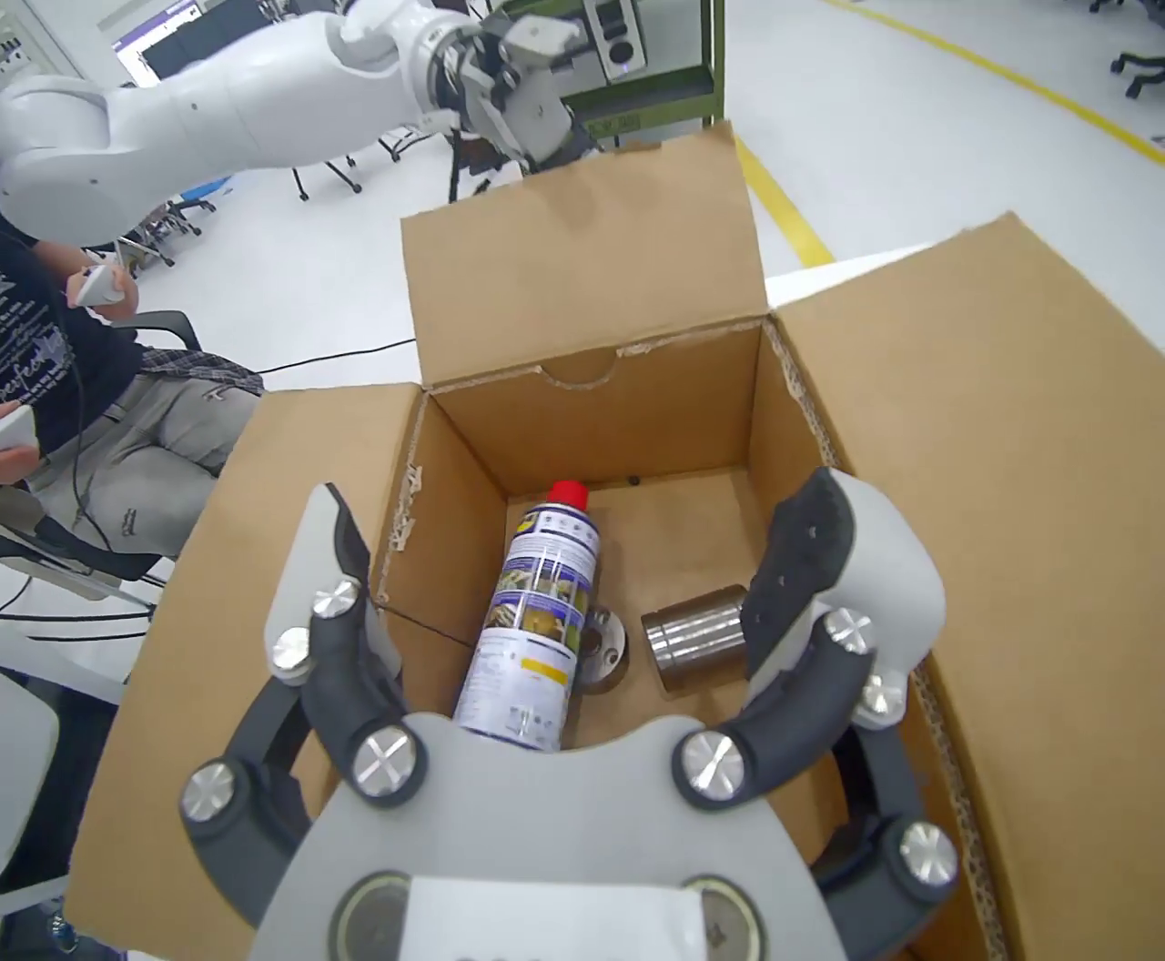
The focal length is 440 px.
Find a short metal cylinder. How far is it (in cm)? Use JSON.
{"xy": [695, 636], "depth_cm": 26.7}
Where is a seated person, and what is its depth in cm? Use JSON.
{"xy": [84, 381], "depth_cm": 67.0}
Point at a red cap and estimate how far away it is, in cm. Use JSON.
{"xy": [568, 494], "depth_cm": 34.2}
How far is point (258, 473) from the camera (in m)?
0.268
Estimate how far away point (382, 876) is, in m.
0.048
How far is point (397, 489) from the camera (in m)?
0.254
